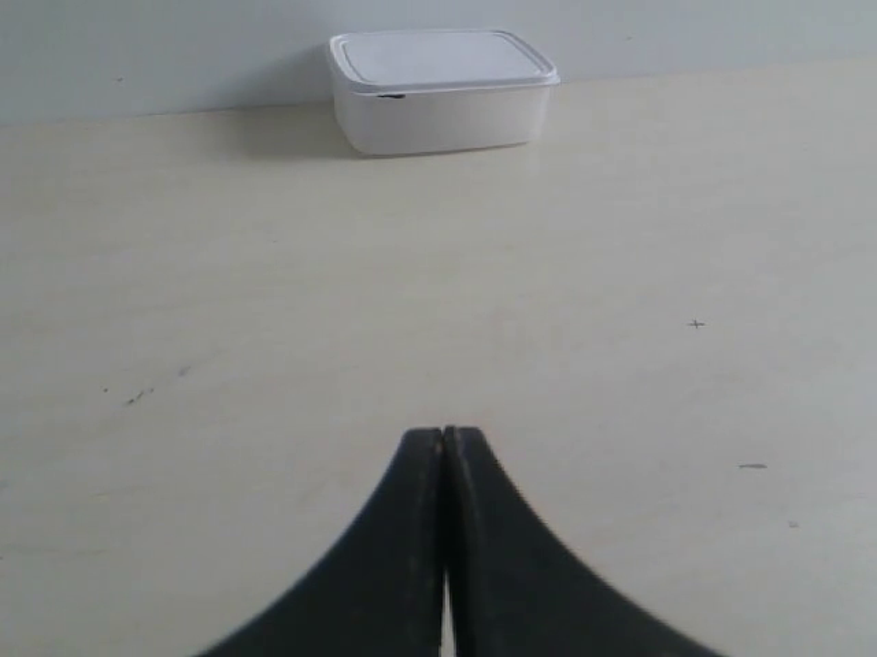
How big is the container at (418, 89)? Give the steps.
Actual size ≈ 18.4 cm
Edge pixels: (335, 96), (557, 84)
Apparent size = sqrt((557 - 335)^2 + (96 - 84)^2) = 222 px
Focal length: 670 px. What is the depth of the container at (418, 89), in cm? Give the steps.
Distance = focal length * actual size / apparent size = 670 * 18.4 / 222 = 55.5 cm
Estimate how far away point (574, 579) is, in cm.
7.2
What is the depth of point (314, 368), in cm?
36.6
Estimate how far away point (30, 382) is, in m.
0.349
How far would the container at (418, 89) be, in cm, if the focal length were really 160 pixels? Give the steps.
Distance = focal length * actual size / apparent size = 160 * 18.4 / 222 = 13.3 cm
